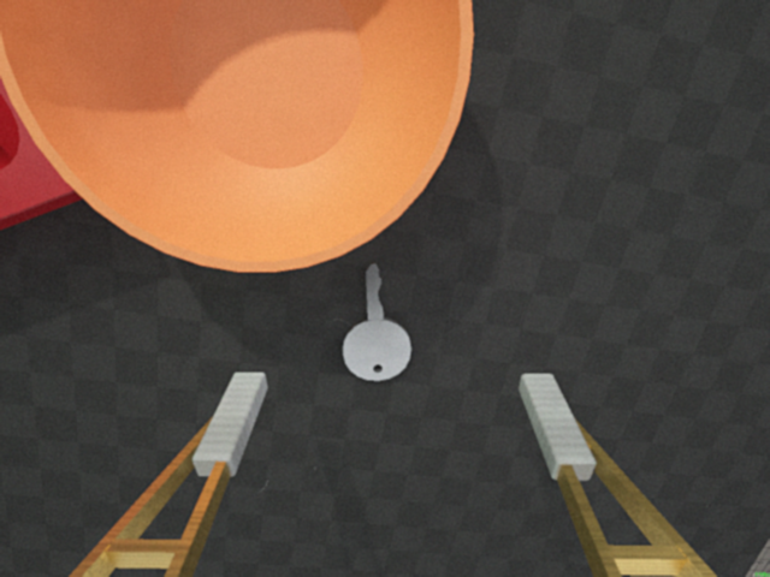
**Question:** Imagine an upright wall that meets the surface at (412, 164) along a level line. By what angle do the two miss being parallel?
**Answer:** 18°

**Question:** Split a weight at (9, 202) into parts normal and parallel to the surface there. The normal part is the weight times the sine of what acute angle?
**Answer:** 90°

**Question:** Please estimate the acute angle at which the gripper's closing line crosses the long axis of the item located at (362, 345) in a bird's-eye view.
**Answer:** 68°

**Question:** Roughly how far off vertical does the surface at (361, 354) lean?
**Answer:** 90°

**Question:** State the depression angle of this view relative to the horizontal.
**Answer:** 71°

